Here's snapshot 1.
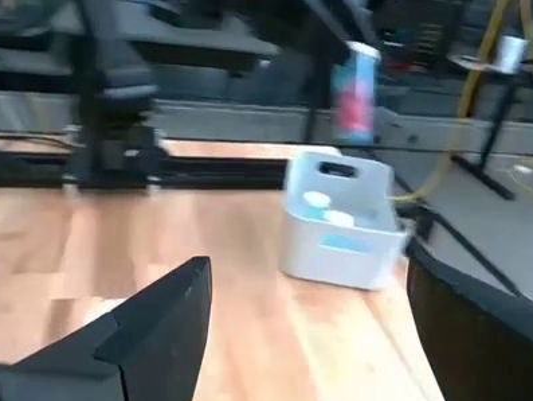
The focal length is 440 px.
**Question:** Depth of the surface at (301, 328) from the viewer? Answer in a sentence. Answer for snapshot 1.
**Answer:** That's 424 mm.

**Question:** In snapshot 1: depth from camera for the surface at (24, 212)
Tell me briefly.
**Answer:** Looks like 529 mm.

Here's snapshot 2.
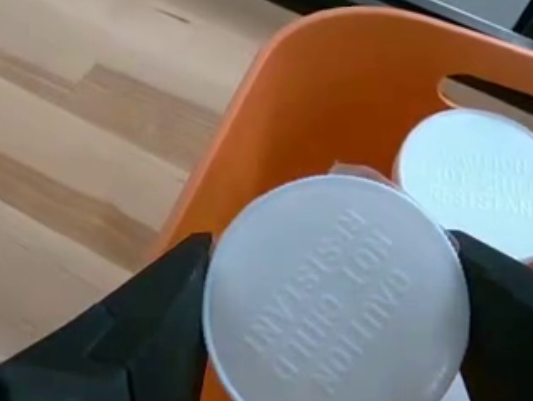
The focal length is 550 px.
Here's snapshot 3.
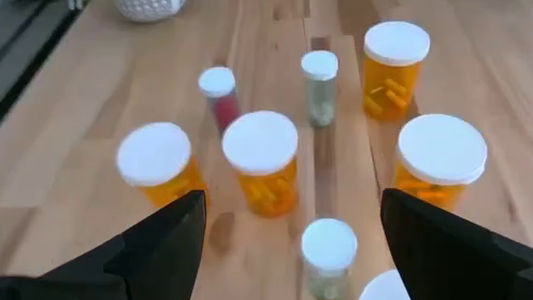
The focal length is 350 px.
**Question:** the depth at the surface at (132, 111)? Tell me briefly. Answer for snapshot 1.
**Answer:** 560 mm or so.

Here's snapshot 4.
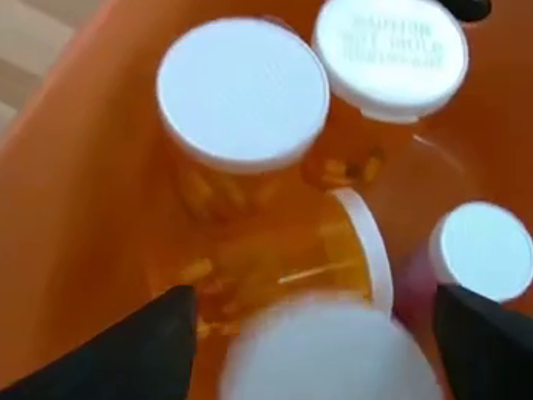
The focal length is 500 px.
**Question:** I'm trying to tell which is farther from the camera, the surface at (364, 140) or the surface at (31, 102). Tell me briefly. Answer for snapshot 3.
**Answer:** The surface at (31, 102), by depth.

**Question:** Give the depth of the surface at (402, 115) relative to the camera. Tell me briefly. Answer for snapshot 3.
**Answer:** Depth: 288 mm.

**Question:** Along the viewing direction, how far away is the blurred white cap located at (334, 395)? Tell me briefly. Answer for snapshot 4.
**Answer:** Approximately 104 mm.

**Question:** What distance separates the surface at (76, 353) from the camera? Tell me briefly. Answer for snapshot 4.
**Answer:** Roughly 73 mm.

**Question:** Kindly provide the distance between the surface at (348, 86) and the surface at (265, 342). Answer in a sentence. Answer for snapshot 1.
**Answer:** That's roughly 241 mm.

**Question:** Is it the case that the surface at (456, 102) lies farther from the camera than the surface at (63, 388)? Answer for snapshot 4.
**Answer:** yep

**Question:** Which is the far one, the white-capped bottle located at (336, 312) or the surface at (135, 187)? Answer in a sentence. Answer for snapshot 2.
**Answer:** The surface at (135, 187) is deeper.

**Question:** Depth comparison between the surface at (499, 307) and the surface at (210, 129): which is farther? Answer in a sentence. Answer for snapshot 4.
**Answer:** I think the surface at (210, 129).

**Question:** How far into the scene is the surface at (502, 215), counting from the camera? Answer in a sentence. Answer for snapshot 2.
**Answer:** It's roughly 150 mm from the lens.

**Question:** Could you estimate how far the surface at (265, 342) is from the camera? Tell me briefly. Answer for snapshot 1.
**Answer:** Close to 402 mm.

